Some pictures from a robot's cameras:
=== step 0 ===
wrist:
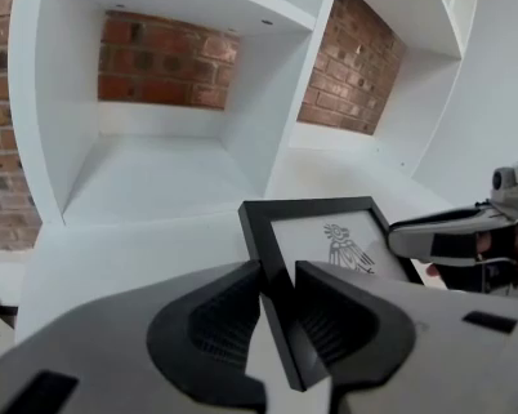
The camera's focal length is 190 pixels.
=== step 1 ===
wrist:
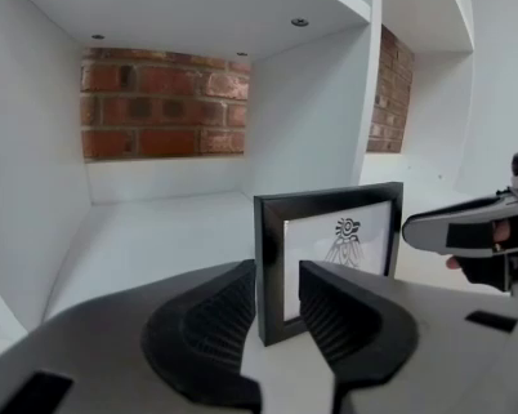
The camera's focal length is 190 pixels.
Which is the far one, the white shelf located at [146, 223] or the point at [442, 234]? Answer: I'd go with the white shelf located at [146, 223].
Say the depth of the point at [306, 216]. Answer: I'd say 12.7 centimetres.
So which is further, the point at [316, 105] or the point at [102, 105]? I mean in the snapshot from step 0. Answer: The point at [316, 105] is more distant.
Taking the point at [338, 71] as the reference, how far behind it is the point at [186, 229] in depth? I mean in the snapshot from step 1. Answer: About 11.6 centimetres.
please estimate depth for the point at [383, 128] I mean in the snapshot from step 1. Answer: Maybe 67.8 centimetres.
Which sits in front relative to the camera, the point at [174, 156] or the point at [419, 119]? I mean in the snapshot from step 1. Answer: Looks like the point at [174, 156].
